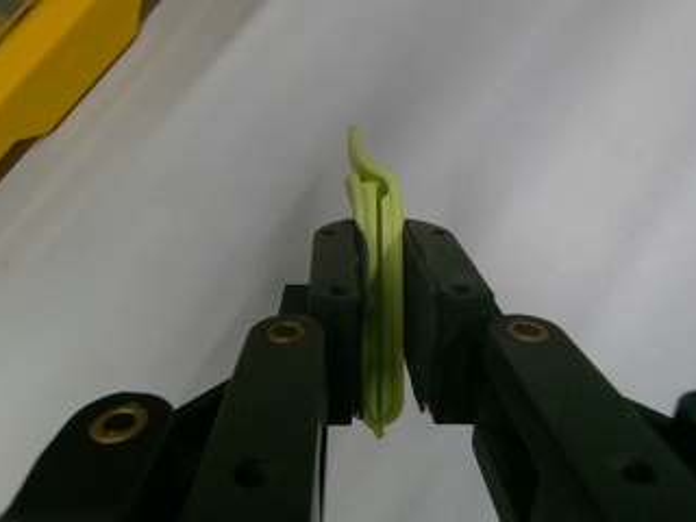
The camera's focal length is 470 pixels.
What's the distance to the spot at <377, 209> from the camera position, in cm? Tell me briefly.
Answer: The spot at <377, 209> sits 9.6 cm from the camera.
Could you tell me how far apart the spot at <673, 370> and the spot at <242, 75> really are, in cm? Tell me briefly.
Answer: The real-world distance between the spot at <673, 370> and the spot at <242, 75> is approximately 16.9 cm.
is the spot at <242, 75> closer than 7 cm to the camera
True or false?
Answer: False
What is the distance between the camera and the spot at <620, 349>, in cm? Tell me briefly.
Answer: From the lens, the spot at <620, 349> is about 14.1 cm away.
